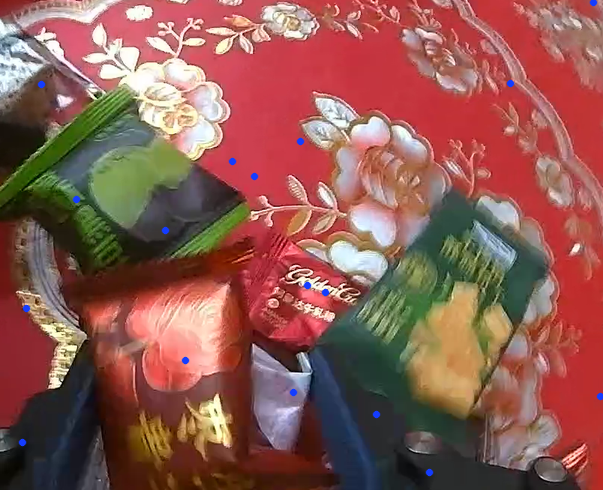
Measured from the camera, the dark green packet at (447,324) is fourteen centimetres away.
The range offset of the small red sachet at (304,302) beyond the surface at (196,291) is four centimetres.
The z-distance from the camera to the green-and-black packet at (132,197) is twelve centimetres.
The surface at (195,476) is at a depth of eight centimetres.
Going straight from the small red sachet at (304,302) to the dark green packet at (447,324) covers five centimetres.
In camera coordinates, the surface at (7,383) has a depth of eleven centimetres.
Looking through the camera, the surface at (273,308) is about fourteen centimetres away.
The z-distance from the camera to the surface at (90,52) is seventeen centimetres.
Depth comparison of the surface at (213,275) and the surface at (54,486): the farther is the surface at (213,275).
